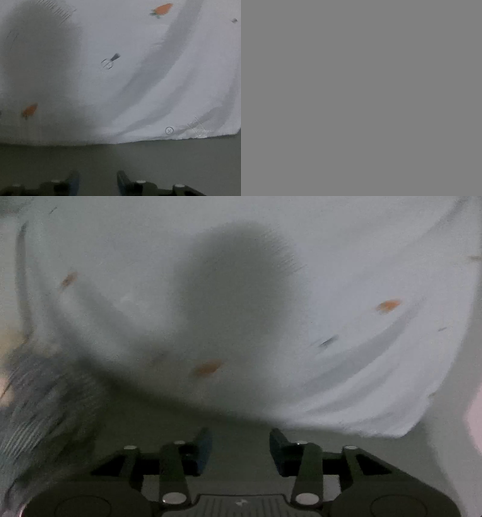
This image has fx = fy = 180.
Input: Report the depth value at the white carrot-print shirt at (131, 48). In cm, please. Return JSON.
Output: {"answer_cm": 46.8}
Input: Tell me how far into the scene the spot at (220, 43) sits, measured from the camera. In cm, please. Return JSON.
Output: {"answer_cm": 49.7}
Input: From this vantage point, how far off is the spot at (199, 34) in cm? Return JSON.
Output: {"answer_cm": 48.1}
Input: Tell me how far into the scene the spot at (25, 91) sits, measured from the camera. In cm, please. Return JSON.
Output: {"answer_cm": 46.6}
